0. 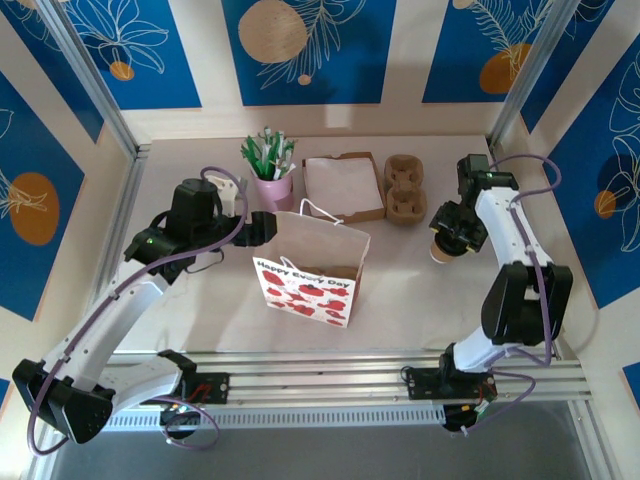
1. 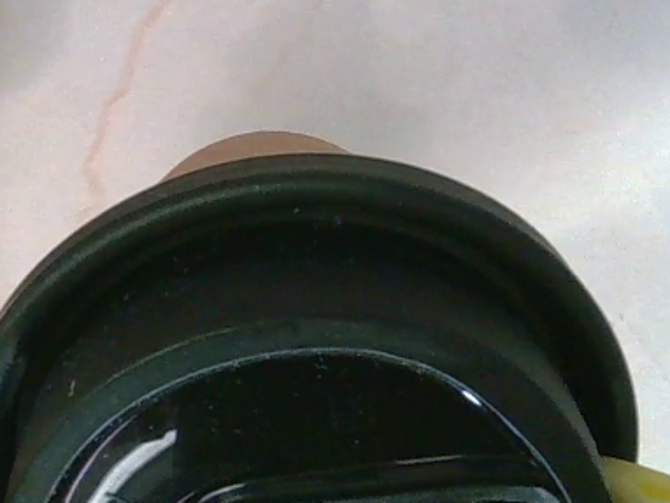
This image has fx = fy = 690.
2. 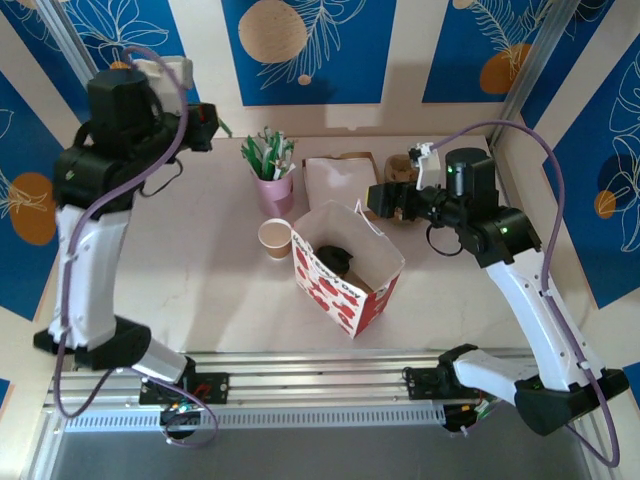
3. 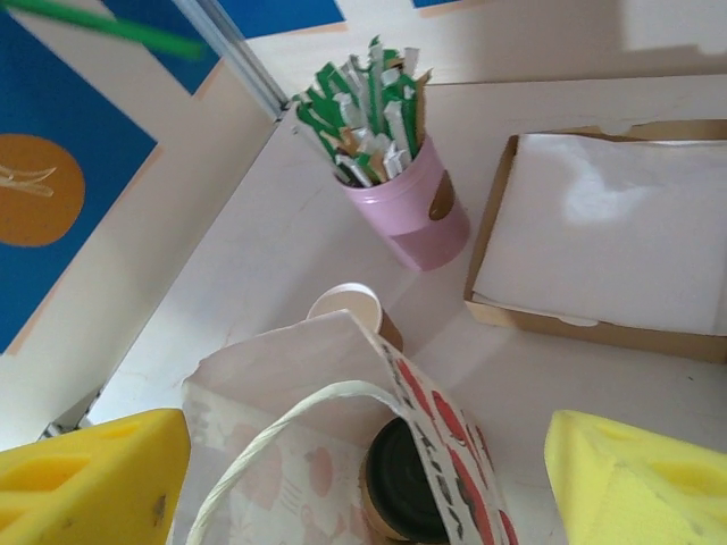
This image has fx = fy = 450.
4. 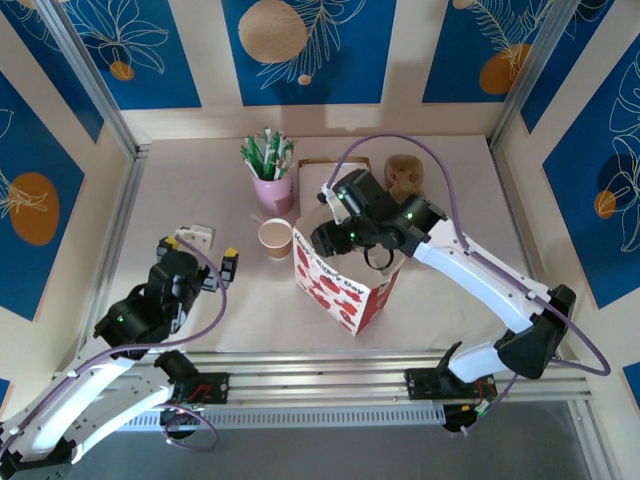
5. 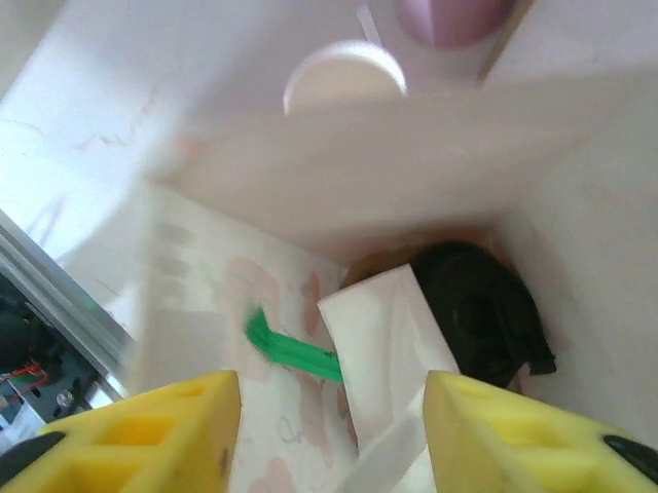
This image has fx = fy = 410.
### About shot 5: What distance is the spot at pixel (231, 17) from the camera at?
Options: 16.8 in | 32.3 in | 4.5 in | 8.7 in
16.8 in

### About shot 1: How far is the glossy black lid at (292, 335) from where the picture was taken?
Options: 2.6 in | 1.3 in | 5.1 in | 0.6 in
2.6 in

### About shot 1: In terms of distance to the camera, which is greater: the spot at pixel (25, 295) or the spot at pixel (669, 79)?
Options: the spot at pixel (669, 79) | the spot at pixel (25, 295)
the spot at pixel (669, 79)

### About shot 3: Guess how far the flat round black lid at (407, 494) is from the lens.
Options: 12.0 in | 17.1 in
12.0 in

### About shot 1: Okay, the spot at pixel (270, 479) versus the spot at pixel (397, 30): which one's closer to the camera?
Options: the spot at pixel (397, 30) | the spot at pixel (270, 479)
the spot at pixel (270, 479)

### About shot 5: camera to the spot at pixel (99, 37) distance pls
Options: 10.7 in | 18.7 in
18.7 in

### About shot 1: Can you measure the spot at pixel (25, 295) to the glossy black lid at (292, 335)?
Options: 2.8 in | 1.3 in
1.3 in

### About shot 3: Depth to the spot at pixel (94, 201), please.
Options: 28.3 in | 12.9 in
28.3 in

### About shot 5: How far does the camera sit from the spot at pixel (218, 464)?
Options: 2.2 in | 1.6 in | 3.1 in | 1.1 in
3.1 in

